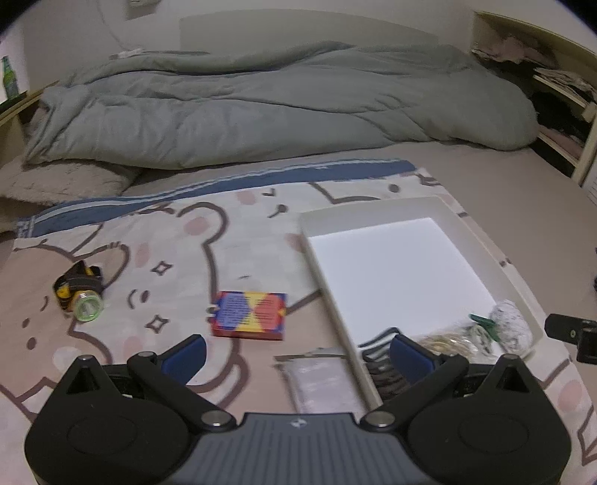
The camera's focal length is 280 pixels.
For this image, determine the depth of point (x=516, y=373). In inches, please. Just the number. 2.7
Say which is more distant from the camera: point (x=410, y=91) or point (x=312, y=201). point (x=410, y=91)
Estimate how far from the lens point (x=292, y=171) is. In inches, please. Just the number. 22.6
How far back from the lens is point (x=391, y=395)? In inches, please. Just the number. 9.5
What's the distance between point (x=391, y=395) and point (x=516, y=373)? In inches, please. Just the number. 7.6
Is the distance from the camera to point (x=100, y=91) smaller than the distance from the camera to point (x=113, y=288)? no
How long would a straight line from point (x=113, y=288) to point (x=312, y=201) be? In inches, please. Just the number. 14.9
